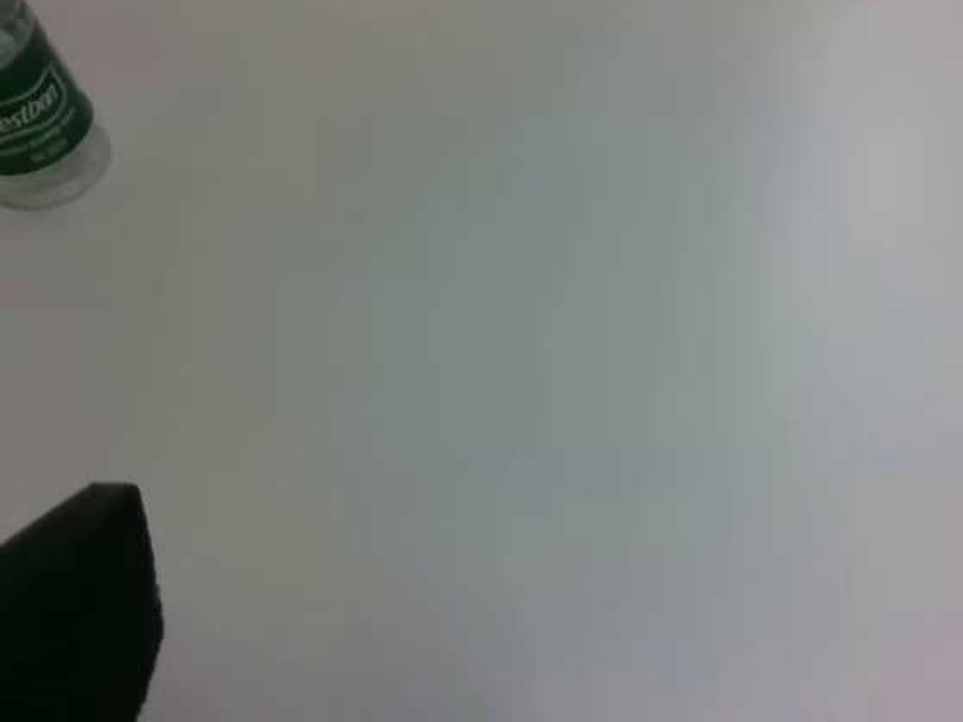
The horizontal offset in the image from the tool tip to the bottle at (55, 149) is 178mm to the left.
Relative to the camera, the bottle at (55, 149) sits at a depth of 391mm.
